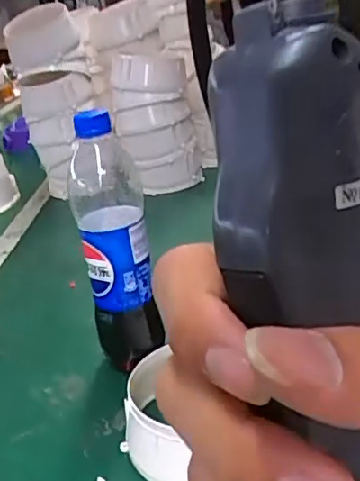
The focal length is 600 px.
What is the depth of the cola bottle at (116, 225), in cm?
55.2
